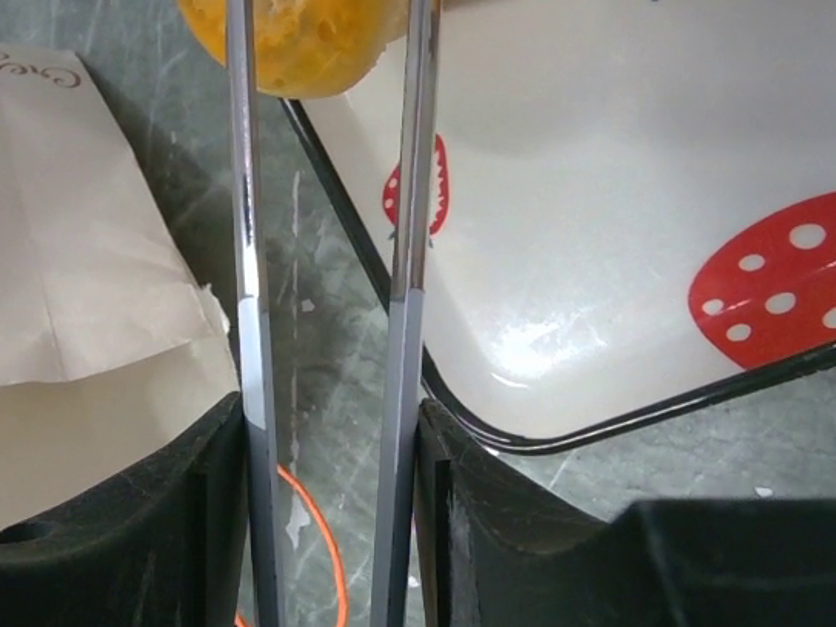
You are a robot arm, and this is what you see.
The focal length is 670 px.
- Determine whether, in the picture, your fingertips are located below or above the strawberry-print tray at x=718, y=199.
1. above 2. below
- 2
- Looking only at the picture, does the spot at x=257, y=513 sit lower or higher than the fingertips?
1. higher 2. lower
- 2
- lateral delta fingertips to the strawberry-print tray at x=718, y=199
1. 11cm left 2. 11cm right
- 2
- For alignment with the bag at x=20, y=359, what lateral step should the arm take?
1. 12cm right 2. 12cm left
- 2
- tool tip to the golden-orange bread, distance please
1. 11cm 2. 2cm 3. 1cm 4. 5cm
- 1
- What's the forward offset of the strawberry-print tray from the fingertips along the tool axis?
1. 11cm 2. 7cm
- 2
